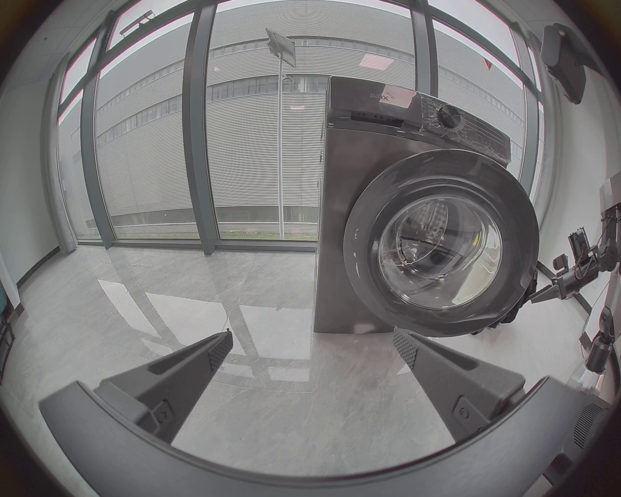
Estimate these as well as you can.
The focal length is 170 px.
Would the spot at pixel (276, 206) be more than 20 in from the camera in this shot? yes
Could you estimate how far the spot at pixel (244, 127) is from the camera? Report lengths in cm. about 91.2 cm
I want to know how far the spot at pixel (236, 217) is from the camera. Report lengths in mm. about 1214 mm
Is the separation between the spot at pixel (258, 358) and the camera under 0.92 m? yes
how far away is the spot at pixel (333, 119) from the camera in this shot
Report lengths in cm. about 31.2 cm
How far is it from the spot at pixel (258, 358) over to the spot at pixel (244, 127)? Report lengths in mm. about 1261 mm
